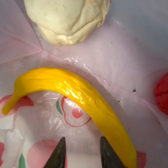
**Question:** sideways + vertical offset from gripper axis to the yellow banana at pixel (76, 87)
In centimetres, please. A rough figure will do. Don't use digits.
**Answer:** left: zero centimetres and up: four centimetres

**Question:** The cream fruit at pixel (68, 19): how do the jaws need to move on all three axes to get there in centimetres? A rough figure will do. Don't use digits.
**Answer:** left: one centimetre, up: ten centimetres and forward: three centimetres

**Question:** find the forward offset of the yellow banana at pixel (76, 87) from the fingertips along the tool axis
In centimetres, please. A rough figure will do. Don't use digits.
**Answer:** four centimetres

